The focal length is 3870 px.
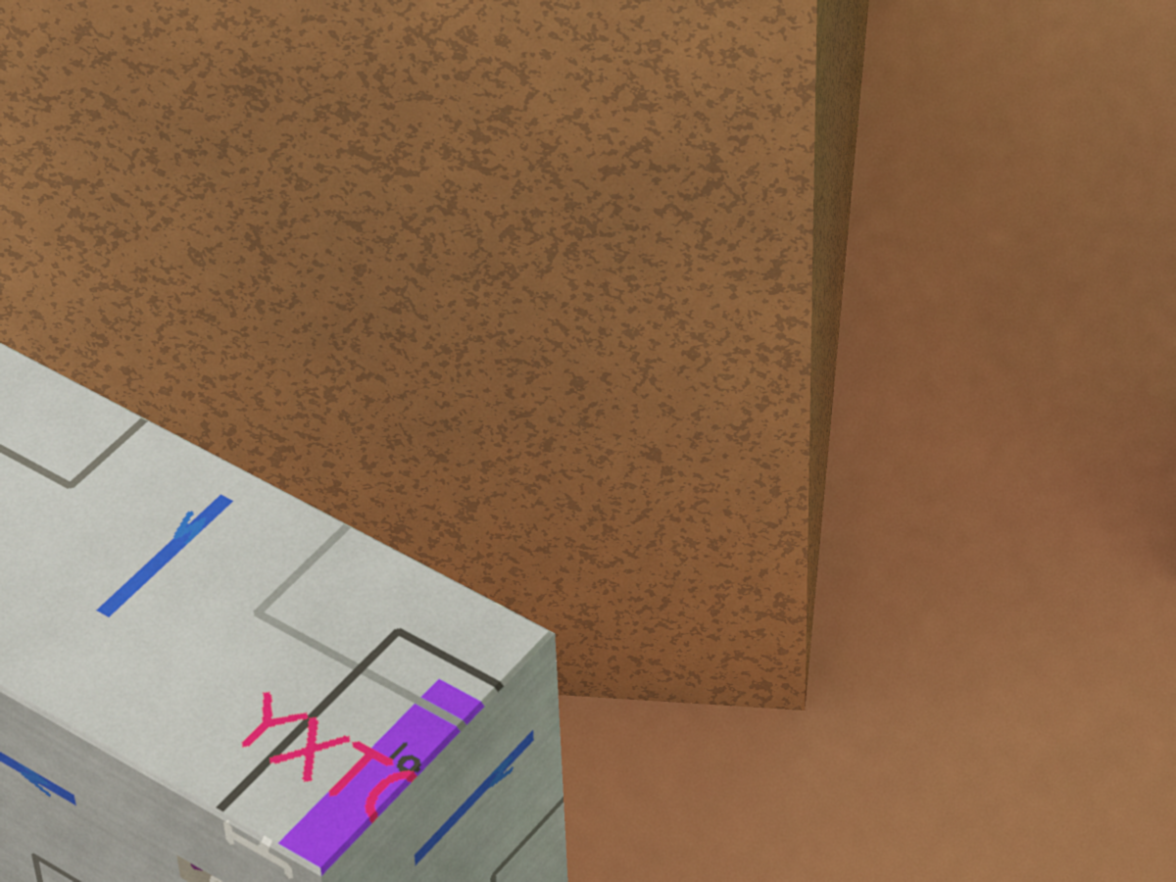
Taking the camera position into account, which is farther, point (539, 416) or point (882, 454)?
point (882, 454)

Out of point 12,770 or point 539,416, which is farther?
point 539,416

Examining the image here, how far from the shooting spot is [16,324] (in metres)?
0.839

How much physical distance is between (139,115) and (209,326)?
60 millimetres

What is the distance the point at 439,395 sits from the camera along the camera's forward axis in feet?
2.756

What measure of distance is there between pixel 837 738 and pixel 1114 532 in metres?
0.095

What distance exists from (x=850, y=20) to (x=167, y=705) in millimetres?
361

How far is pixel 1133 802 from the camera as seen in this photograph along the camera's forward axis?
87.9 centimetres

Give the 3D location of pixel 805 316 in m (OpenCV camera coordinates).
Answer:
(0.046, -0.026, 0.812)

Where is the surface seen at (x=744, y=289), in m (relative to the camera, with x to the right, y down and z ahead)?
(0.033, -0.032, 0.808)

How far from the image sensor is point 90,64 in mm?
783

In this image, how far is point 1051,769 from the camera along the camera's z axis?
887mm

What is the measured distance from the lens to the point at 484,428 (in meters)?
0.846

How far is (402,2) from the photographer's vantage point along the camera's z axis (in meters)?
0.763

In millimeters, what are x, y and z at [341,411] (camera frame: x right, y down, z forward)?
(-54, -7, 847)

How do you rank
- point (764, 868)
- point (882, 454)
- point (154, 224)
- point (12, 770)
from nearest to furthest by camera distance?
point (12, 770) → point (154, 224) → point (764, 868) → point (882, 454)

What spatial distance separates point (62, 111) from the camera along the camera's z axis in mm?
793

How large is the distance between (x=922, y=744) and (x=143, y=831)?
0.960 ft

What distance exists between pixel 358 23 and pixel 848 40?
20.1cm

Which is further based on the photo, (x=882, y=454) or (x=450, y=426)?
(x=882, y=454)

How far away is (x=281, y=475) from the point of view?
86.4 centimetres

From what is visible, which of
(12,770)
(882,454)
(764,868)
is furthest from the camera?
(882,454)

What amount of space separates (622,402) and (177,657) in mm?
209
